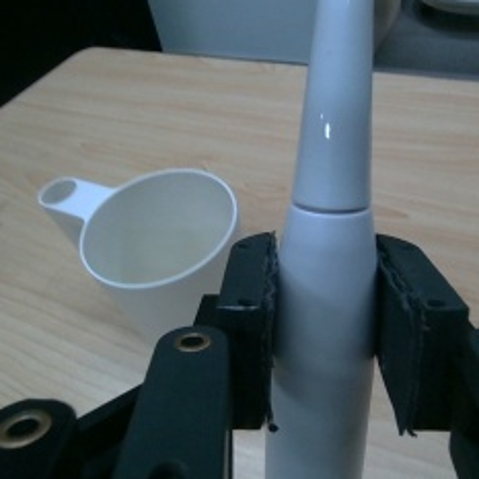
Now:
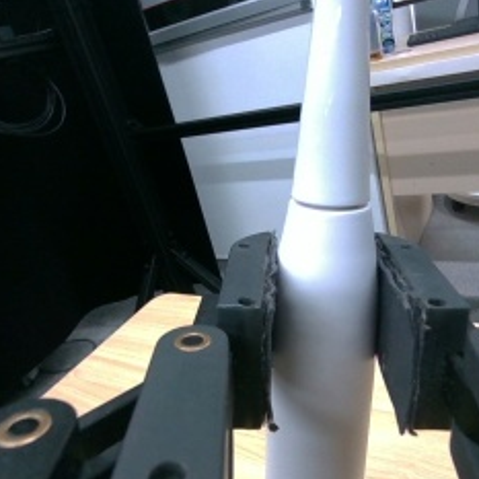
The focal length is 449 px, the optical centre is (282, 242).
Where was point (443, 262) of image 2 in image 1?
[399, 69]
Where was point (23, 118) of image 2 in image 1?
out of view
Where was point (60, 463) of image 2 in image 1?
on the gripper
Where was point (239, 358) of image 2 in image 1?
on the gripper
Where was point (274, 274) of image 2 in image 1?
on the gripper
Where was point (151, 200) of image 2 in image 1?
out of view
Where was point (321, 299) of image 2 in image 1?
moved
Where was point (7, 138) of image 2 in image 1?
out of view
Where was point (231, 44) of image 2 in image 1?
out of view
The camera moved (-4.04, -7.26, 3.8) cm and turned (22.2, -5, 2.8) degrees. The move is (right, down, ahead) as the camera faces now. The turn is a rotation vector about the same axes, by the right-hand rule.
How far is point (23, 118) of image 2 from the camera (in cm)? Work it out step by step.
In image 1: out of view, so can't triangulate
Depth ≈ 123.6 cm
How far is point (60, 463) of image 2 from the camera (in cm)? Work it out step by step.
In image 1: it moves with the camera, so can't triangulate
Depth ≈ 5.2 cm
